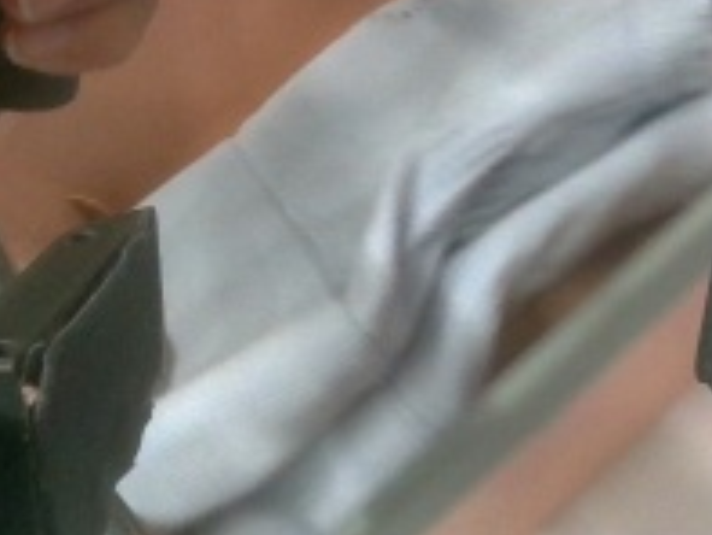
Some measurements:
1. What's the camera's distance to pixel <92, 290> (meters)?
0.079
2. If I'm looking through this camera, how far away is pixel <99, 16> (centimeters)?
13.9
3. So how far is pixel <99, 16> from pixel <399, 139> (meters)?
0.097
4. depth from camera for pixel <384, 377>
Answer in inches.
7.3
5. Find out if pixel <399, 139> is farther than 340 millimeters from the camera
No.
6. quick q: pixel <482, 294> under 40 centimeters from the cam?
Yes.
